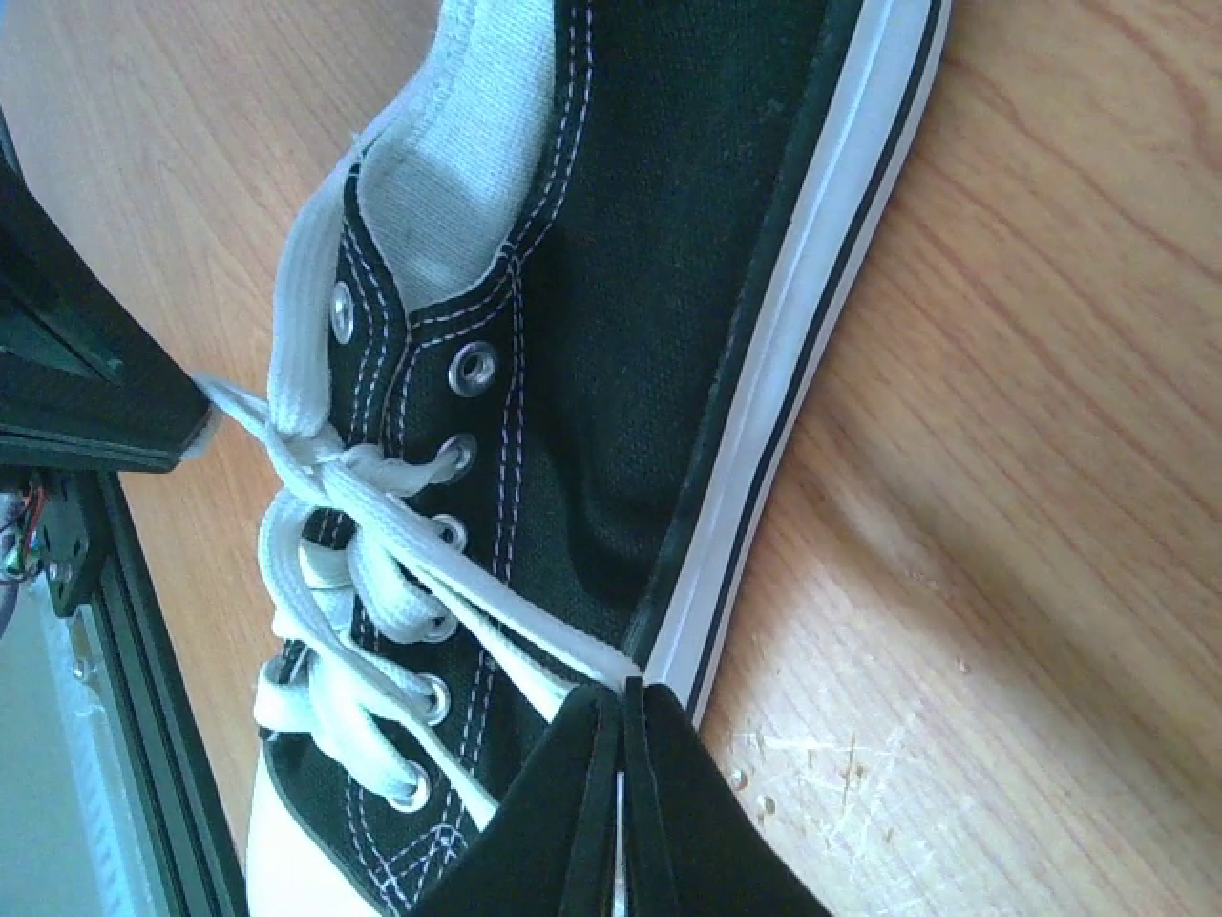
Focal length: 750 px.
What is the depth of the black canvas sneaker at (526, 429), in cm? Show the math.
Actual span: about 8.2 cm
Edge pixels: (276, 338), (757, 513)
Span in pixels = sqrt((757 - 276)^2 + (513 - 338)^2) = 512 px
Distance from the camera = focal length * actual span / span in pixels = 750 * 8.2 / 512 = 12.0 cm
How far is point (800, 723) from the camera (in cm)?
12.9
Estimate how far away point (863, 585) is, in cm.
12.2
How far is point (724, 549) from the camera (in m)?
0.118
